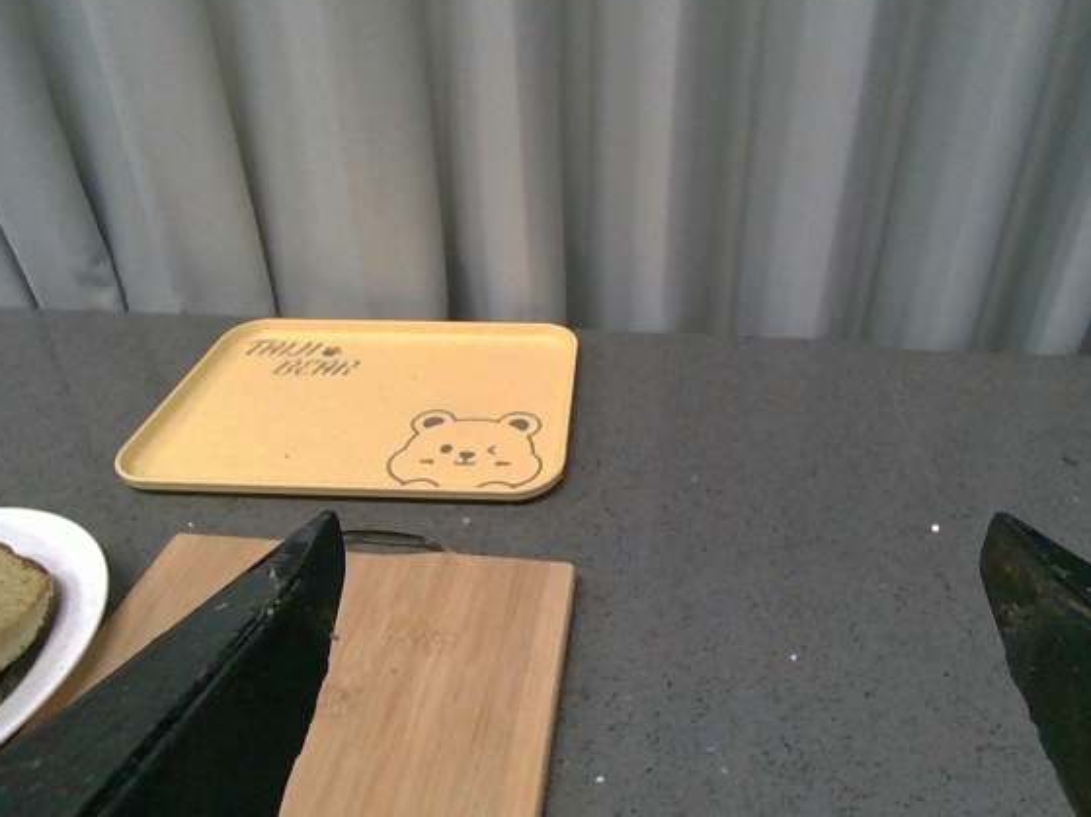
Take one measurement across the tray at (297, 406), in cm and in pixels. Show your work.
True size ≈ 31.6 cm
Opposite edges: (160, 404), (568, 413)
Size in the image = √((568 - 160)² + (413 - 404)²) = 408 px
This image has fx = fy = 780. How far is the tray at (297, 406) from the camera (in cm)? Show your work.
Depth = focal length × true size / size in the image = 780 × 31.6 / 408 = 60.4 cm
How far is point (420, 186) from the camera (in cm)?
67.2
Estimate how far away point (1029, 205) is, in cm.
65.7
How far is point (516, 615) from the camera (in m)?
0.402
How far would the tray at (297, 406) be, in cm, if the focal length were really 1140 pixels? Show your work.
Depth = focal length × true size / size in the image = 1140 × 31.6 / 408 = 88.3 cm
